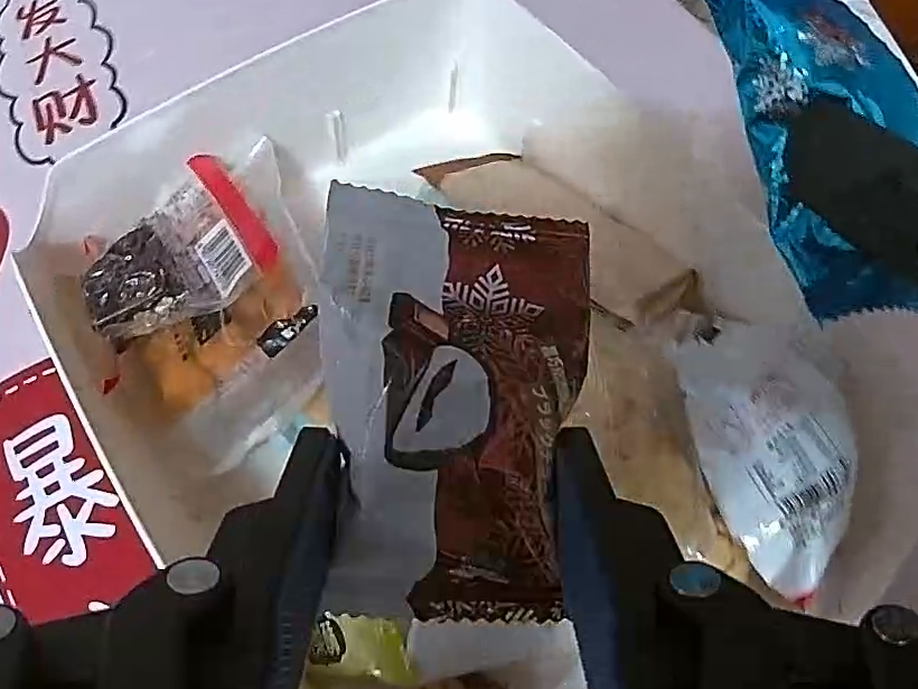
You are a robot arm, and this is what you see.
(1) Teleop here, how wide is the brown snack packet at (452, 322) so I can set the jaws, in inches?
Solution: 1.6 inches
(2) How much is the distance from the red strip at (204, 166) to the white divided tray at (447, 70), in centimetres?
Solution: 13.7 centimetres
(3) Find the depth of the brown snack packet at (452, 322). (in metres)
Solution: 0.116 metres
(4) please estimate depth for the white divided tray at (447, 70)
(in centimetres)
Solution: 34.7 centimetres
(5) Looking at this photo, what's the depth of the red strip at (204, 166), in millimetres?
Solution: 283 millimetres
